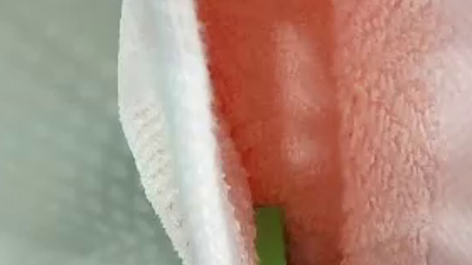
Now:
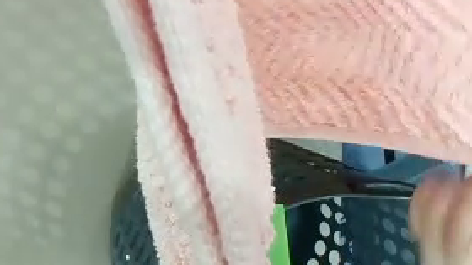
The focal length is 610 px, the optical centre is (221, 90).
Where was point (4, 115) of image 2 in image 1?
[93, 107]
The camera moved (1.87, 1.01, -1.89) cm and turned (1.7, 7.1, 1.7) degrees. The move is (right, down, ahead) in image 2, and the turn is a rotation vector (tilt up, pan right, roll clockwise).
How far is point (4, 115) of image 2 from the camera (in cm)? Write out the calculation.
Same point in image 1: (93, 107)
Lens distortion: too large to triangulate
Depth by eye ≈ 45.6 cm
